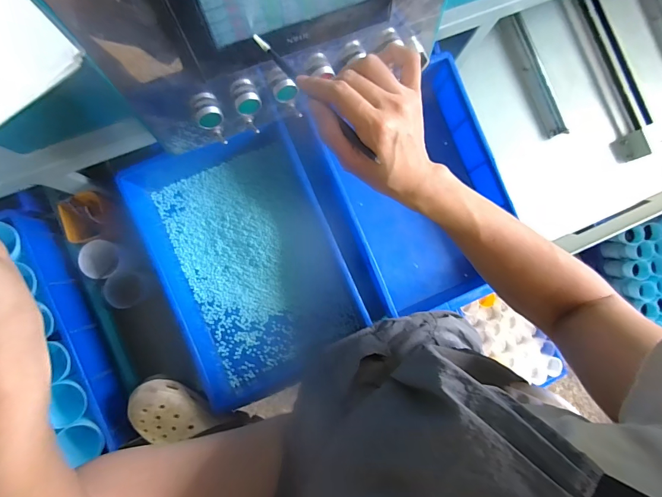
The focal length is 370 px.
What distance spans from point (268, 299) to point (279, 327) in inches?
2.17

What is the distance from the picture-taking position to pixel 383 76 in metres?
0.292

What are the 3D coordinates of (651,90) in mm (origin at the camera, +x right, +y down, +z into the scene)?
(774, -382, 863)

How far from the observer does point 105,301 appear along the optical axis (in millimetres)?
629

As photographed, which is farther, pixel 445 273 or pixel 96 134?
pixel 445 273

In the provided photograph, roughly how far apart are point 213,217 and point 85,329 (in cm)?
26.4

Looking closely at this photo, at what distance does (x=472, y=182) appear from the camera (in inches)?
27.11

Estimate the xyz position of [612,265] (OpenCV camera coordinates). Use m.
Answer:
(0.930, 0.056, 1.184)

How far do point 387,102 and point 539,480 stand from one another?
0.259m

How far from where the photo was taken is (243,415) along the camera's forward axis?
25.34 inches

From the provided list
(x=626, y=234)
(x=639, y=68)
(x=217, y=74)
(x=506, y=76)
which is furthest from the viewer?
(x=626, y=234)

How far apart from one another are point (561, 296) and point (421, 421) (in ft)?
0.560

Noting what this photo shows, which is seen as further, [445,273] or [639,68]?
[639,68]

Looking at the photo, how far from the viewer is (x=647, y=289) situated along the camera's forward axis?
110.6 centimetres

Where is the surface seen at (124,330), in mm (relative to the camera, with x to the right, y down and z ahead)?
(-346, 138, 643)

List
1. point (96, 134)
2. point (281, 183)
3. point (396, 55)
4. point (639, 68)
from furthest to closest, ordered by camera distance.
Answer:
point (639, 68)
point (281, 183)
point (96, 134)
point (396, 55)

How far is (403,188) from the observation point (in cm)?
32.1

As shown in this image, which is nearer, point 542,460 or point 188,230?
point 542,460

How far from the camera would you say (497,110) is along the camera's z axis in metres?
0.805

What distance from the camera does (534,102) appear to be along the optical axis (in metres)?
0.798

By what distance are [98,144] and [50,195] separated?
21.1 cm

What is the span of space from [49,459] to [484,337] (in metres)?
1.229

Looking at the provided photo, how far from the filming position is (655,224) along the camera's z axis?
1.098 m
